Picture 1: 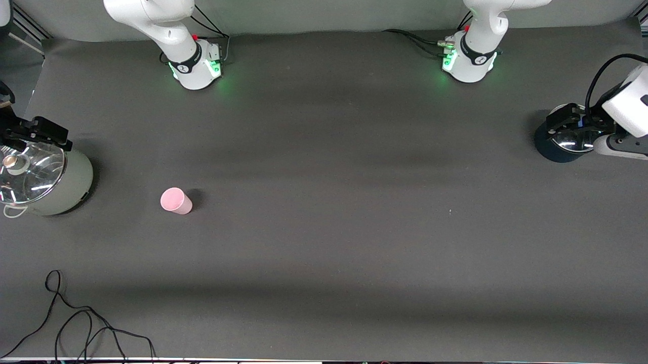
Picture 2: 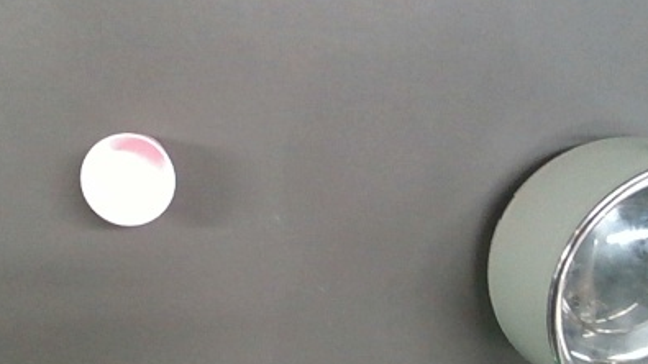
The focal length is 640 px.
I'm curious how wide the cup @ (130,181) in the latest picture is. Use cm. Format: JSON {"estimate_cm": 7.8}
